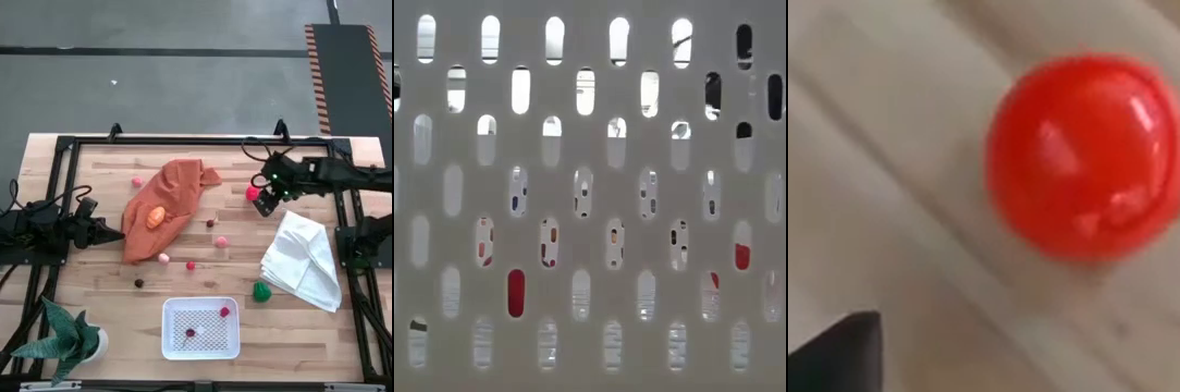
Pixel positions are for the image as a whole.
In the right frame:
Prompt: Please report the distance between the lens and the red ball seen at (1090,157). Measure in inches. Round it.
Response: Measured from the camera, the red ball seen at (1090,157) is 7 in away.

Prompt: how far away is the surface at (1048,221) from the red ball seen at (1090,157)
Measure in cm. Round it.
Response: distance from the red ball seen at (1090,157) to the surface at (1048,221) is roughly 2 cm

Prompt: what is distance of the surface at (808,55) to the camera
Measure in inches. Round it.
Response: Relative to the camera, the surface at (808,55) sits at a depth of 10 in.

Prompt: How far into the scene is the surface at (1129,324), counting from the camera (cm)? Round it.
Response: The depth of the surface at (1129,324) is 23 cm.

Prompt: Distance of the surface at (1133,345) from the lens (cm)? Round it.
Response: In this image, the depth of the surface at (1133,345) is roughly 22 cm.

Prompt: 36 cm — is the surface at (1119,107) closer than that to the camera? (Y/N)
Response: Y

